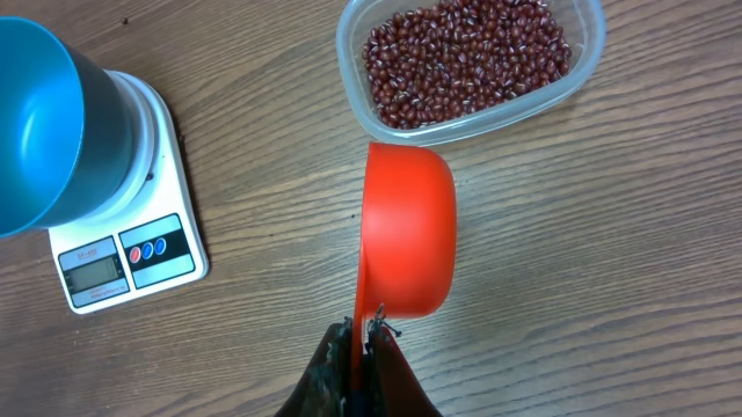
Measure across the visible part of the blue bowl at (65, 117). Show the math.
Actual size ≈ 12.9 cm
Edge pixels: (66, 45), (66, 221)
Apparent size = 221 - 45 = 176 px
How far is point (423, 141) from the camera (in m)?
0.245
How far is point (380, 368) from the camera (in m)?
0.069
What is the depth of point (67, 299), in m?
0.382
